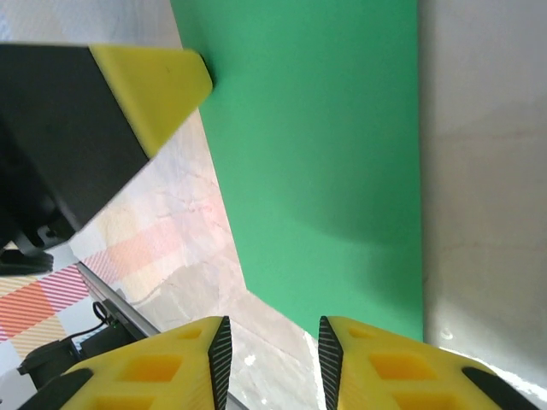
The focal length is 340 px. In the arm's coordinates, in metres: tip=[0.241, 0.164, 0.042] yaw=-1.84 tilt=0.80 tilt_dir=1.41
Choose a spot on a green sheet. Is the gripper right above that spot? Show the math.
Green sheet: at (310, 111)
Spot straight below the gripper: (349, 270)
Gap right in the picture: about -0.019 m
Gap up in the picture: about 0.051 m
Picture right, in the arm's axes = (cos(yaw), sin(yaw)) = (cos(-1.84), sin(-1.84)) = (-0.266, -0.964)
Picture up, in the arm's axes = (-sin(yaw), cos(yaw)) = (0.964, -0.266)
Move = gap right * picture right + gap up * picture up = -0.019 * (-0.266, -0.964) + 0.051 * (0.964, -0.266) = (0.054, 0.005) m
New position = tip + move = (0.241, 0.164) + (0.054, 0.005) = (0.295, 0.169) m
Length of the move = sqrt(0.054^2 + 0.005^2) = 0.054 m
Lined up (within 0.02 m)? 0.054 >= 0.02, so no
